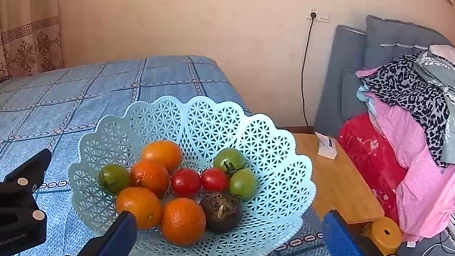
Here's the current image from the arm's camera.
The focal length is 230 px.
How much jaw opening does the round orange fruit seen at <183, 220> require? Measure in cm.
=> Looks like 3.4 centimeters.
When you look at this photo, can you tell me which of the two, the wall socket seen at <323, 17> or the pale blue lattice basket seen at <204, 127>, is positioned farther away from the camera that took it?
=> That's the wall socket.
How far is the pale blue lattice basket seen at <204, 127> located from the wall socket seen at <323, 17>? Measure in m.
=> It's about 1.385 meters.
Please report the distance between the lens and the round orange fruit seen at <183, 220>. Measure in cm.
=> 16.2 centimeters.
